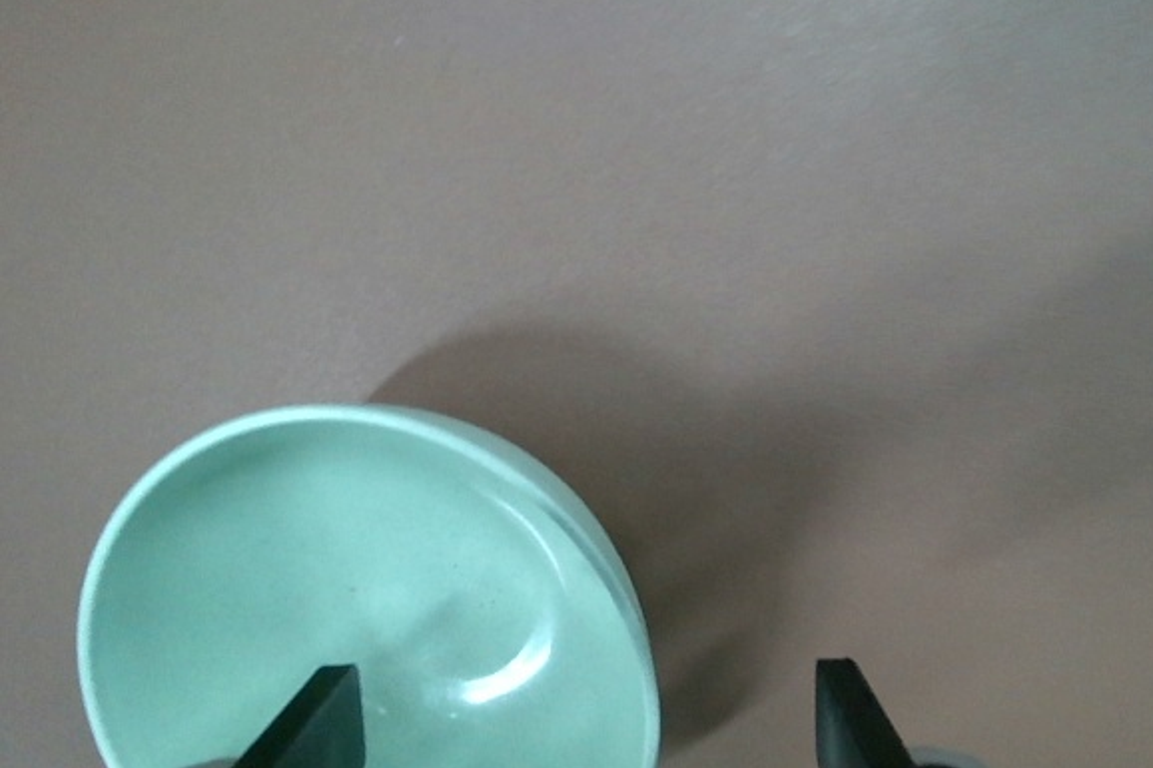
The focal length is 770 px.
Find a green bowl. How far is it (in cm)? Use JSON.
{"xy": [360, 587], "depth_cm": 20.2}
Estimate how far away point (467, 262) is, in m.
0.20
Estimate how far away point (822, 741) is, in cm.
14.3
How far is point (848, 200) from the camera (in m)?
0.19
